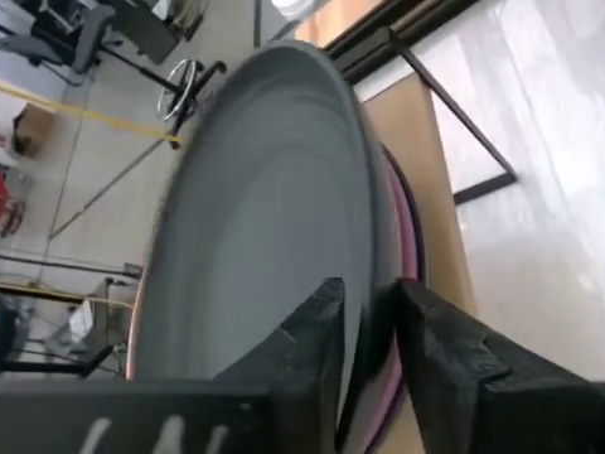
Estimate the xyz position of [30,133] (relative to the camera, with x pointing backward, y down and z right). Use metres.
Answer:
(-4.818, -1.050, -3.028)

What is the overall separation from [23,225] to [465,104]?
5588mm

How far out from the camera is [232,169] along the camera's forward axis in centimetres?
22.3

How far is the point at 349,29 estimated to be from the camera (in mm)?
443

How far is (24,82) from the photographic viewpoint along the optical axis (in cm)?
451.2

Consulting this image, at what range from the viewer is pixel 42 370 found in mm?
2271

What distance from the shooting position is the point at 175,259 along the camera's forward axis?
0.24 meters

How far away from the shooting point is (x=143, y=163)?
281.7 cm

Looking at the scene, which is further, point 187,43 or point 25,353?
point 187,43

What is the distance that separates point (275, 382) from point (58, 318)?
3015mm

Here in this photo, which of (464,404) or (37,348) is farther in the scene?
(37,348)

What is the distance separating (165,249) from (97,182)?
3508 mm

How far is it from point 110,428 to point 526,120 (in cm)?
33.5

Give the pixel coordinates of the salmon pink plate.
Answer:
(409, 246)

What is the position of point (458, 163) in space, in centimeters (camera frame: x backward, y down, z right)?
(-32.9, -5.3, 12.9)

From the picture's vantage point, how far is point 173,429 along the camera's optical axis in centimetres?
3.6

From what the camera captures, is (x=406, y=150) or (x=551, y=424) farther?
(x=406, y=150)

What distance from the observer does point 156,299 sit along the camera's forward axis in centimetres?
24.0
